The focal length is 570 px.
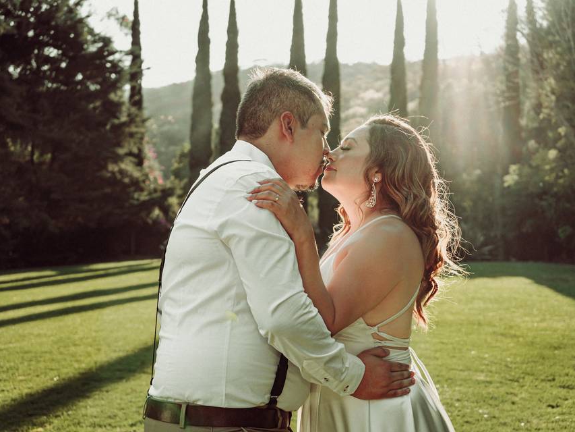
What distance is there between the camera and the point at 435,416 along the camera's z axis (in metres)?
2.87

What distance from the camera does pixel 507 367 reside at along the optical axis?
7.63 m

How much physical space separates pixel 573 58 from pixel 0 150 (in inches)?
825

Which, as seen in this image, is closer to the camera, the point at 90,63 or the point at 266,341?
the point at 266,341

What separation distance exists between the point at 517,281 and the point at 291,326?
49.9 feet

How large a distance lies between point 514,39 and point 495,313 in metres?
19.5

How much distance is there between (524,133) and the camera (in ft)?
94.1

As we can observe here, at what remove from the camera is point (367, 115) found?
2168 inches

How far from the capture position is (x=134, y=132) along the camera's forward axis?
93.7 feet

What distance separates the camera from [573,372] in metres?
7.24

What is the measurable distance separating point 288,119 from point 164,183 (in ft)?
98.2

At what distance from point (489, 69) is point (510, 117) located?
28.6ft

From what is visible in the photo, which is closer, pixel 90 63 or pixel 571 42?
pixel 571 42

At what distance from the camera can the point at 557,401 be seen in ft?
20.4

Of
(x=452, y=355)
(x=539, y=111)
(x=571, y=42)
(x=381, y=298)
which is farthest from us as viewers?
(x=539, y=111)

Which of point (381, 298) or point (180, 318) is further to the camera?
point (381, 298)

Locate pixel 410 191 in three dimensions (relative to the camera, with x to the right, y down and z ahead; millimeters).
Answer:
(650, -130, 3009)

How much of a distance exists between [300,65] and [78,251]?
14.2 meters

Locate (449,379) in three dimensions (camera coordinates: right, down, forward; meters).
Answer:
(2.03, 2.04, 7.15)

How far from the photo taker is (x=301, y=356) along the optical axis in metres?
2.12

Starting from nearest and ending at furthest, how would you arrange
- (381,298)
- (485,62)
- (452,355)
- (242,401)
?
(242,401)
(381,298)
(452,355)
(485,62)

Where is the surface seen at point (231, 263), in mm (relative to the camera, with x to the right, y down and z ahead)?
(-209, 178, 2140)

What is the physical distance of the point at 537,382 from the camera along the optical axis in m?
6.92
